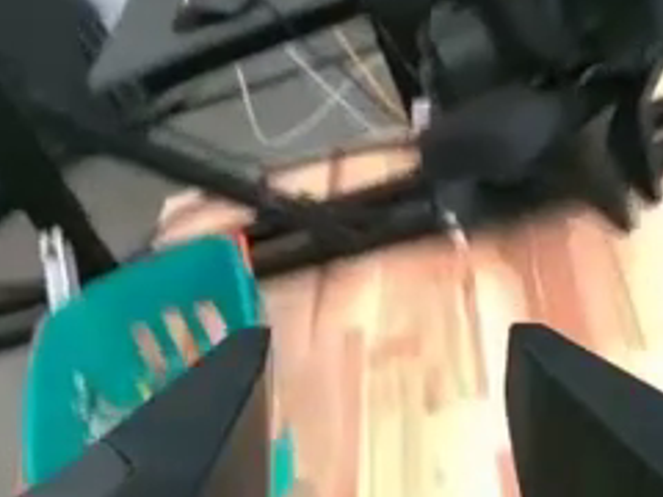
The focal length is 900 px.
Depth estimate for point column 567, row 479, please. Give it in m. 0.088
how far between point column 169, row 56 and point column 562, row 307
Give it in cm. 69.0
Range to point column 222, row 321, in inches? 28.1
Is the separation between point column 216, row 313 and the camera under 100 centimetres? Yes
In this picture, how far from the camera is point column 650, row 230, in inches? 25.0
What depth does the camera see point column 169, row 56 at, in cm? 112.5
